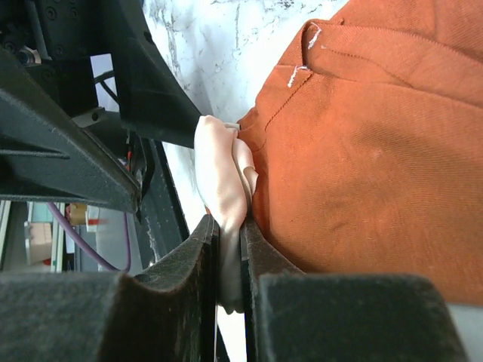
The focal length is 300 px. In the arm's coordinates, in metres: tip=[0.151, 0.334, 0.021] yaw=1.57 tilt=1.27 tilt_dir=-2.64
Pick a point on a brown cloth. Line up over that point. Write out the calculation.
Brown cloth: pixel (363, 128)
Going straight down, the gripper lands at: (232, 221)
Gap right in the image ~ 0.079 m
Gap up in the image ~ 0.027 m
Image right, in the arm's axes = (cos(yaw), sin(yaw)) = (cos(1.57), sin(1.57)) = (0.001, 1.000)
Image up, in the arm's axes = (-sin(yaw), cos(yaw)) = (-1.000, 0.001)
Move = gap right * image right + gap up * image up = 0.079 * (0.001, 1.000) + 0.027 * (-1.000, 0.001) = (-0.027, 0.079) m
Target = tip + move = (0.151, 0.334) + (-0.027, 0.079) = (0.124, 0.413) m
Length of the move = sqrt((-0.027)**2 + 0.079**2) = 0.083 m
Lined up to begin with (within 0.02 m)? 0.083 >= 0.02, so no
